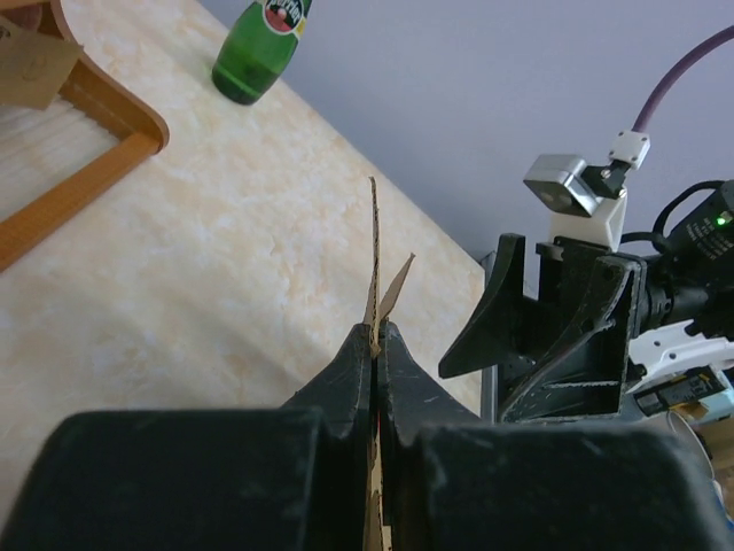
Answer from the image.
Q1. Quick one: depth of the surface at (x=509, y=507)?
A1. approx. 1.2in

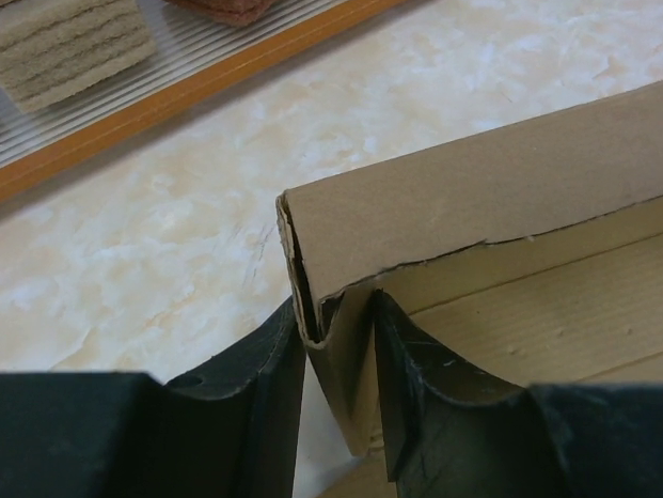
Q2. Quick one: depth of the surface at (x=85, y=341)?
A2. approx. 8.1in

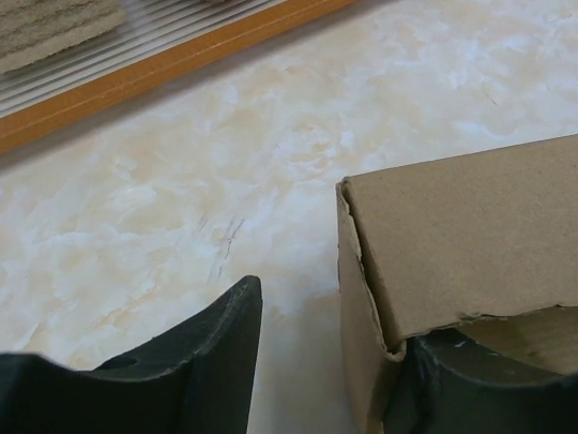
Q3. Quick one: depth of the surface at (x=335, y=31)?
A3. approx. 11.7in

